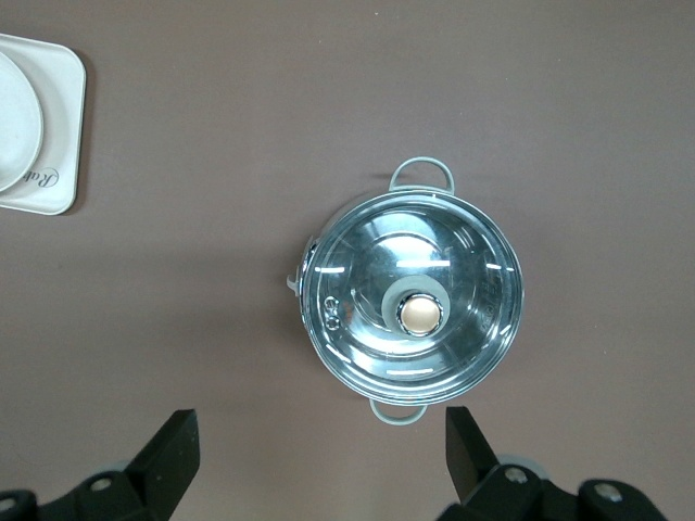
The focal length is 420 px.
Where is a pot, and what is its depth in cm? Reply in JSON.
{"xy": [408, 287], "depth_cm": 41.7}
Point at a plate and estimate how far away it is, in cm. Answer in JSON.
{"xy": [20, 107], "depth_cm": 55.3}
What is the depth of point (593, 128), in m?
0.564
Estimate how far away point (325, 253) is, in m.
0.460
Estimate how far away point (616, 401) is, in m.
0.620
